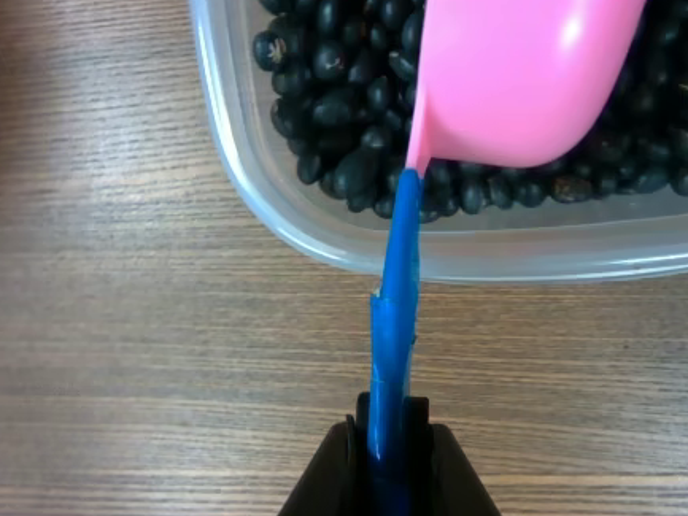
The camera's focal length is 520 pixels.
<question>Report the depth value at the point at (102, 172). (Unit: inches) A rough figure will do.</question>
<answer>Roughly 8 inches.</answer>
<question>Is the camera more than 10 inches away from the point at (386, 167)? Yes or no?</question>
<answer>No.</answer>
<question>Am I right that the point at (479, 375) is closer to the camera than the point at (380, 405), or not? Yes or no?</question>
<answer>No.</answer>
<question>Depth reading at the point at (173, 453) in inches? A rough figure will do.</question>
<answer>Looks like 9 inches.</answer>
